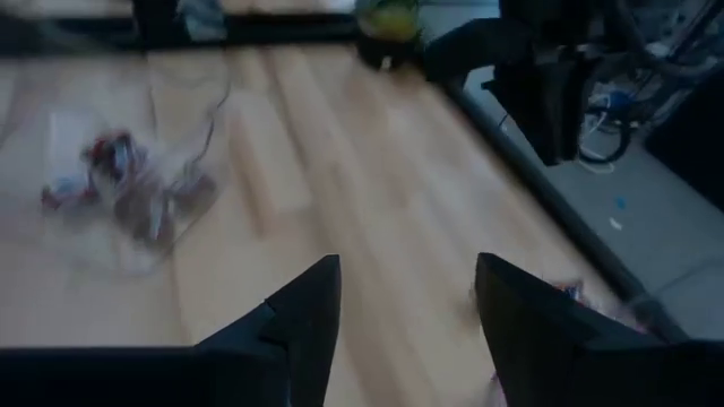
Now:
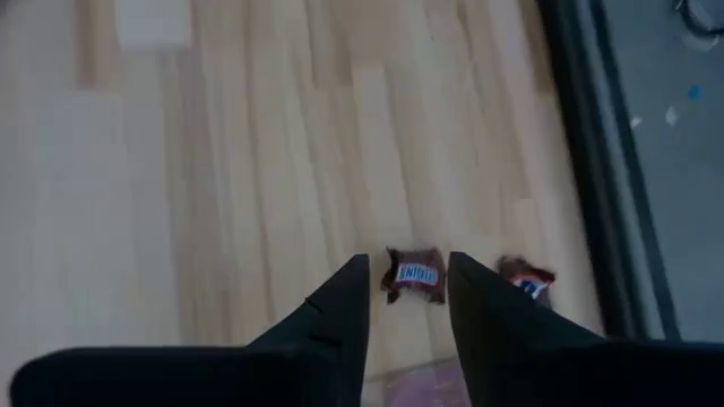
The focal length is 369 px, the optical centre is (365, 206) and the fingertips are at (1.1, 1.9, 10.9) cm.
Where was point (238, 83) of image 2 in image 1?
[345, 216]
